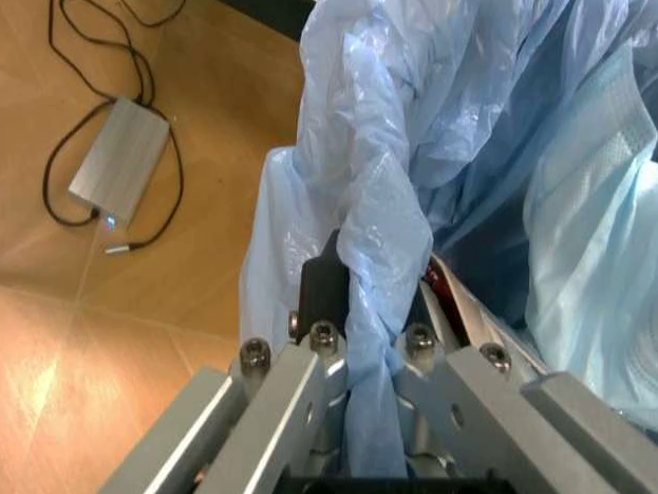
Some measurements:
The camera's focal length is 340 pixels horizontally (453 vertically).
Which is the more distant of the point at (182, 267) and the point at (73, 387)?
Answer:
the point at (182, 267)
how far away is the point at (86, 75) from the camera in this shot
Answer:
91.5 cm
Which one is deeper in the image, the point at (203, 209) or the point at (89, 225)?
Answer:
the point at (203, 209)
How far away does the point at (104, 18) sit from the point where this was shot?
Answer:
98.6 cm
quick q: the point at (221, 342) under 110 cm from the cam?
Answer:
yes
